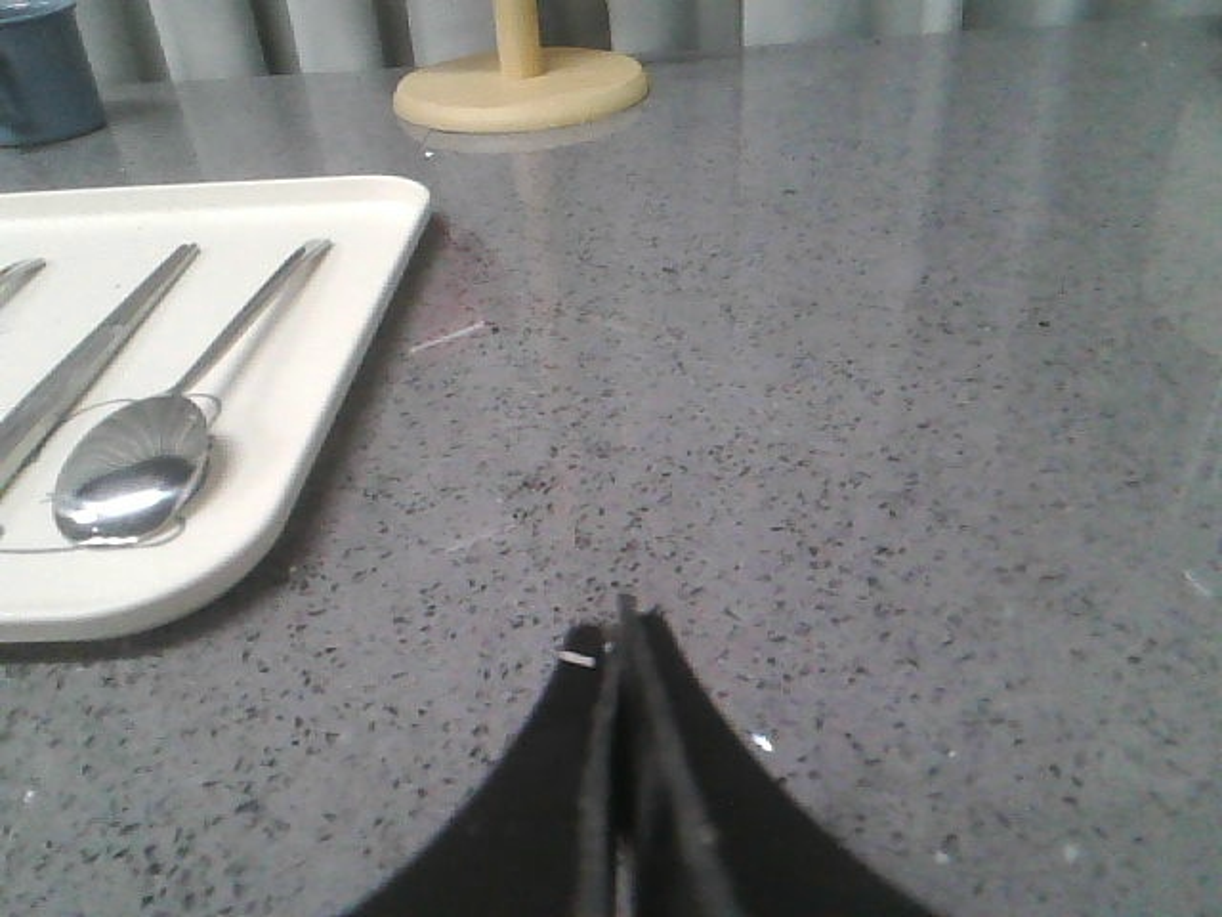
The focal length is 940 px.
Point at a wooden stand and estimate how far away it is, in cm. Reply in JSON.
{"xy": [524, 86], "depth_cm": 53.3}
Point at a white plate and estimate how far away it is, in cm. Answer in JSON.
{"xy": [281, 383], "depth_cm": 28.9}
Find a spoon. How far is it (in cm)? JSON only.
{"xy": [134, 469], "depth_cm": 23.9}
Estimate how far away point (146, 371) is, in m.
0.300
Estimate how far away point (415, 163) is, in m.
0.467
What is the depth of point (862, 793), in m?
0.161
